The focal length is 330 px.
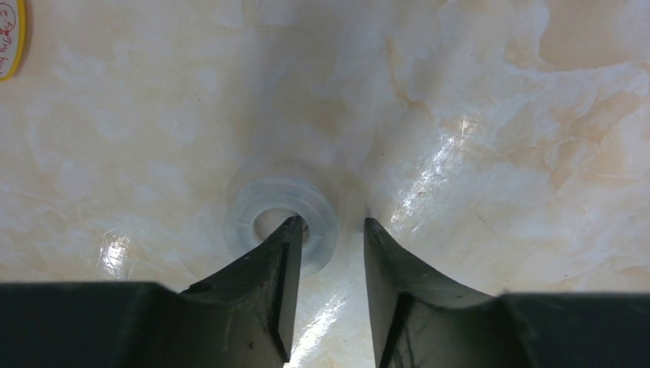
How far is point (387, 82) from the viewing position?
12.5 cm

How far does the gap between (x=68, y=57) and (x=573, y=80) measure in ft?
0.625

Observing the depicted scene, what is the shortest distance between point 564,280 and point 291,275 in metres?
0.139

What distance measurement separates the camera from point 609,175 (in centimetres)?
13.9

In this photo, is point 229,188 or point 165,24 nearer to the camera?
point 165,24

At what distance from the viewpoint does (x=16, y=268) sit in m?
0.165

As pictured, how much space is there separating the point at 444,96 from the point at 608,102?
0.064 m

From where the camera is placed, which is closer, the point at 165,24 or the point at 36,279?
the point at 165,24

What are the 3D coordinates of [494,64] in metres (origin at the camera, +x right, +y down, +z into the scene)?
(0.061, -0.044, 0.122)

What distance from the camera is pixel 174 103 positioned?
0.129 m

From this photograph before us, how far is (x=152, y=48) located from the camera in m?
0.121

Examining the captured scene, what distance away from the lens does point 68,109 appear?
13.1cm

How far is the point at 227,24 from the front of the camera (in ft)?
0.386

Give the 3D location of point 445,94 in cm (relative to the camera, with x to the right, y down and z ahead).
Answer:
(4.4, -3.4, 12.7)

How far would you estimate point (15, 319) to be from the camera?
3.1cm

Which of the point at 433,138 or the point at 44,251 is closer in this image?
the point at 433,138

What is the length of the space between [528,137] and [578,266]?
7.6 cm
